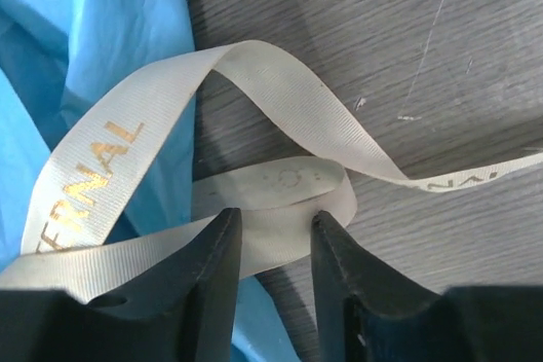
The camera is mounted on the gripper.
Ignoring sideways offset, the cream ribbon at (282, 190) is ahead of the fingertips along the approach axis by 0.6 in.
